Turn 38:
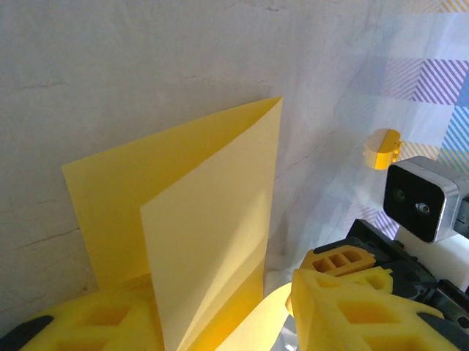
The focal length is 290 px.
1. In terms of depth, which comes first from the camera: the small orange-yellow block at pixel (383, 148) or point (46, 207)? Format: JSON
{"value": "point (46, 207)"}
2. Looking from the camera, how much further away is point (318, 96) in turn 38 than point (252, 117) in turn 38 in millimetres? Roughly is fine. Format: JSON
{"value_mm": 61}
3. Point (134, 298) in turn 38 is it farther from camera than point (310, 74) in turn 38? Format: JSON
{"value": false}
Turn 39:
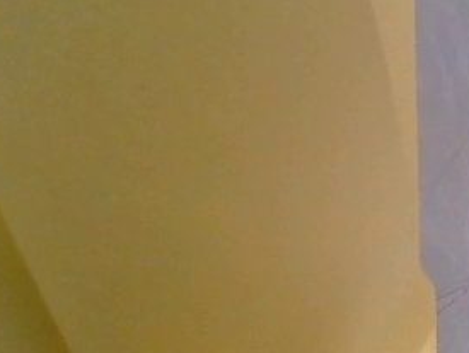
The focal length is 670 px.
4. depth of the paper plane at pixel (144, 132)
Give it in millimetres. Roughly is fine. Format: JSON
{"value_mm": 68}
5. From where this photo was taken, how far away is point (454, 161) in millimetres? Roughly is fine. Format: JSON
{"value_mm": 103}
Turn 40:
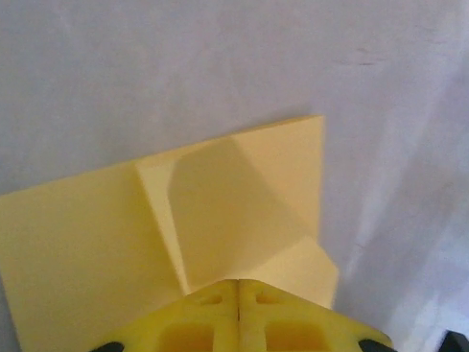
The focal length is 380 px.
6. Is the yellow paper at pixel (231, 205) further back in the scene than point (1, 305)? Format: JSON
{"value": true}
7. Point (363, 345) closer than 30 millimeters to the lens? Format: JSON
{"value": false}
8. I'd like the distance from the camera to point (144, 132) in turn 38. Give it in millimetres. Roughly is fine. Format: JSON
{"value_mm": 80}
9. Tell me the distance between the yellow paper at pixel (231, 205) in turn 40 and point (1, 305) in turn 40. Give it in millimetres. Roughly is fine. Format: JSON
{"value_mm": 58}
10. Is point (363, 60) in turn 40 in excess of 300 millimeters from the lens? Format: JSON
{"value": false}
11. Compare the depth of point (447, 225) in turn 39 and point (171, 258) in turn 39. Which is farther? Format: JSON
{"value": "point (447, 225) in turn 39"}
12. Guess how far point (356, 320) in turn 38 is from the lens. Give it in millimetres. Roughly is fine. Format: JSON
{"value_mm": 72}
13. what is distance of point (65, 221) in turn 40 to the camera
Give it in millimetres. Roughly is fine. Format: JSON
{"value_mm": 78}
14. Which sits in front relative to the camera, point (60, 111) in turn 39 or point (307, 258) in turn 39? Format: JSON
{"value": "point (60, 111) in turn 39"}
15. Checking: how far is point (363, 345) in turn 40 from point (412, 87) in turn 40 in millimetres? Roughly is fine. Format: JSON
{"value_mm": 141}
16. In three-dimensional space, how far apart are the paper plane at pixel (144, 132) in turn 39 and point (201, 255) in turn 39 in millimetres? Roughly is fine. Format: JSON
{"value_mm": 15}
